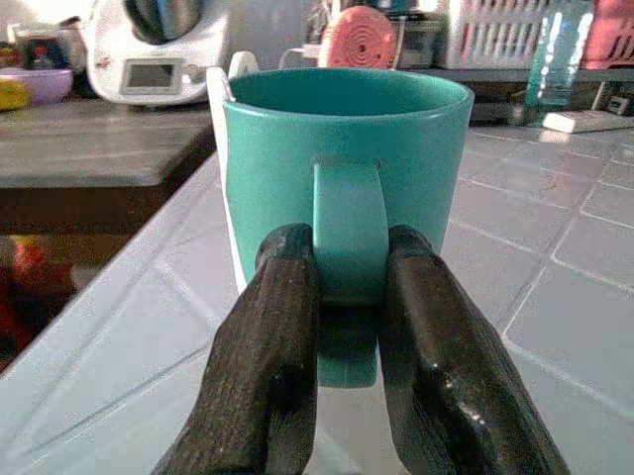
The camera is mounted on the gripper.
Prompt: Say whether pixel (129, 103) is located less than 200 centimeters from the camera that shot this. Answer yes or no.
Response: yes

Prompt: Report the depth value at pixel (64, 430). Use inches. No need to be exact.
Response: 6 inches

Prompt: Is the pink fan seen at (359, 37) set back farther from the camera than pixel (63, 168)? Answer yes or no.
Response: yes

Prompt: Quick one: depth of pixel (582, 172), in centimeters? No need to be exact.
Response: 46 centimeters

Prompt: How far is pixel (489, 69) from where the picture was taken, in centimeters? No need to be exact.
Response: 73 centimeters

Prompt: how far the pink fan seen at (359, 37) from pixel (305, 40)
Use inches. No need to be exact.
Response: 12 inches

